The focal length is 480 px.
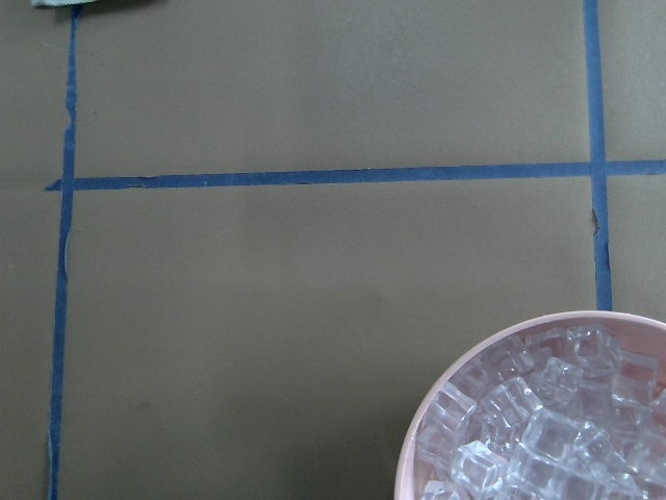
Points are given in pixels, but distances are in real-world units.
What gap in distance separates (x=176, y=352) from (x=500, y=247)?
0.253 metres

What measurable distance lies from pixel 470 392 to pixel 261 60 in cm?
28.6

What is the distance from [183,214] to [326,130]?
0.128 metres

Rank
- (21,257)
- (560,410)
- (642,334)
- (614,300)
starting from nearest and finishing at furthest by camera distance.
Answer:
(642,334), (560,410), (614,300), (21,257)

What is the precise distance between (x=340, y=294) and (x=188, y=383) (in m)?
0.133

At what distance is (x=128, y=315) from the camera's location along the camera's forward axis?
37.3 cm

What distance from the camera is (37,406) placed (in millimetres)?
374

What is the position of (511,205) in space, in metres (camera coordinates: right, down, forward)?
(0.128, -0.031, 0.348)

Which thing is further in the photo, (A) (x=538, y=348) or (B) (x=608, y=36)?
(B) (x=608, y=36)

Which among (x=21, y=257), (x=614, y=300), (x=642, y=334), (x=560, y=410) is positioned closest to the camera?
(x=642, y=334)

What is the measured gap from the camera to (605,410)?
279mm

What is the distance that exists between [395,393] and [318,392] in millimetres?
56

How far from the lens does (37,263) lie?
384mm

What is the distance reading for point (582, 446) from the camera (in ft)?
0.904

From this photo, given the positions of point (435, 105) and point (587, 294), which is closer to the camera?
point (587, 294)

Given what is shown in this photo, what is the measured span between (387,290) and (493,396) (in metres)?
0.105

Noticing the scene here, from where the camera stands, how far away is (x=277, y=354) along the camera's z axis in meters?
0.358

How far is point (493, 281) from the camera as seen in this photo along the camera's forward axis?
34.5 centimetres

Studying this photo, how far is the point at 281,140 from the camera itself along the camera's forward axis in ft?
1.219

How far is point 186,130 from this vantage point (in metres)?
0.380

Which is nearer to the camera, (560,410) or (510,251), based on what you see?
(560,410)

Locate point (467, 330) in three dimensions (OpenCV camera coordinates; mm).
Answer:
(95, 59, 344)

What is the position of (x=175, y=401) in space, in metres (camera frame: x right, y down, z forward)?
(-0.120, 0.115, 0.363)
